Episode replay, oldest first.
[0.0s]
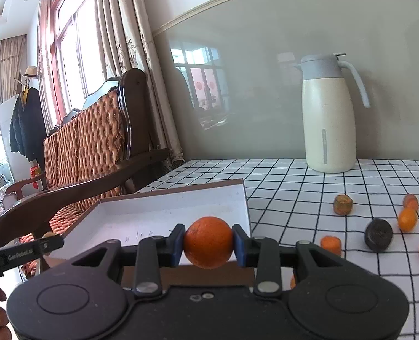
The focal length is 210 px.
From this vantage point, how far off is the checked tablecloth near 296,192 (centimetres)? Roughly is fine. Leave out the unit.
38
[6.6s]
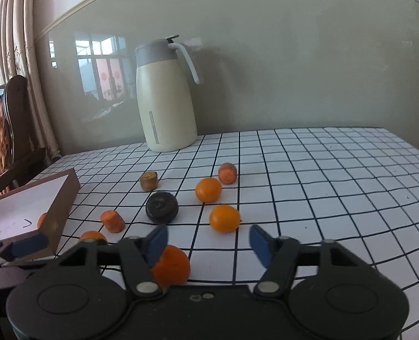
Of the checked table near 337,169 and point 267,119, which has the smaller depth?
checked table near 337,169
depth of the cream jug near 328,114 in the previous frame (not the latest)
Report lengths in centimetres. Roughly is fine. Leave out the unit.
37
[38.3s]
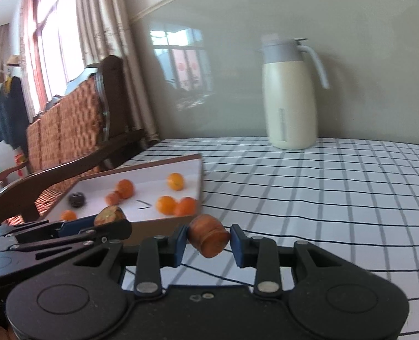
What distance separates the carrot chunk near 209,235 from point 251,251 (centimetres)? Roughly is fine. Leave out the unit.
4
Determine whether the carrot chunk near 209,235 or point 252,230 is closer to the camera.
carrot chunk near 209,235
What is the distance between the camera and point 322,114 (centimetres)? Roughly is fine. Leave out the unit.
51
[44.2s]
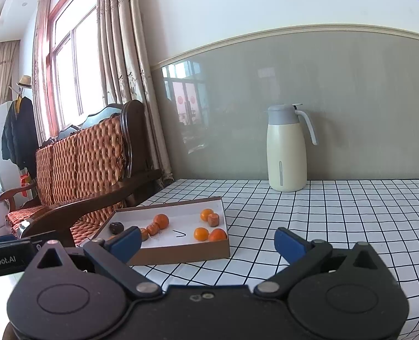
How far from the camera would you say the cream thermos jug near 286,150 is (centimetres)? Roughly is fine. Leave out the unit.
59
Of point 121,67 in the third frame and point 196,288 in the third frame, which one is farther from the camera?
point 121,67 in the third frame
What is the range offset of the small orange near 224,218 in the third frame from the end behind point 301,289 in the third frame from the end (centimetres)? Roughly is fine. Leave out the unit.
16
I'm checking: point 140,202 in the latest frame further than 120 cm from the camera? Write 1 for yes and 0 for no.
0
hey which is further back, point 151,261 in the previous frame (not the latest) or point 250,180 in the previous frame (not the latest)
point 250,180 in the previous frame (not the latest)
